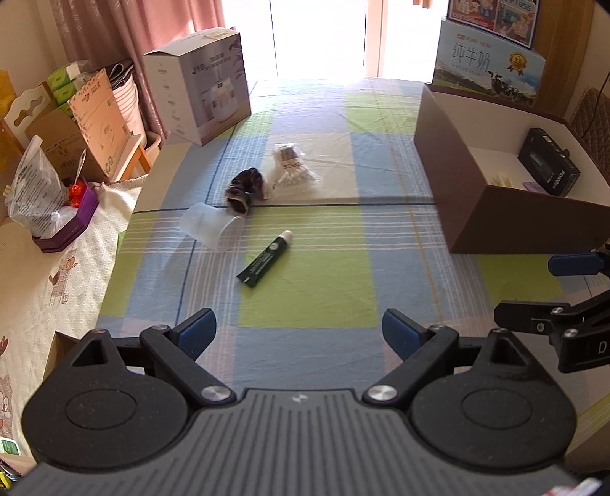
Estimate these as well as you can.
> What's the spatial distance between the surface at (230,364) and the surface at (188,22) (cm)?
about 153.1 centimeters
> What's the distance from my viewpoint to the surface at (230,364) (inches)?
about 10.1 inches
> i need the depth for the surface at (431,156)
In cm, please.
about 37.5 centimeters
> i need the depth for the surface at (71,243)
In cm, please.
about 71.0 centimeters
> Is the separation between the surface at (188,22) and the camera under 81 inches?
yes
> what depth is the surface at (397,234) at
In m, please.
about 0.344 meters
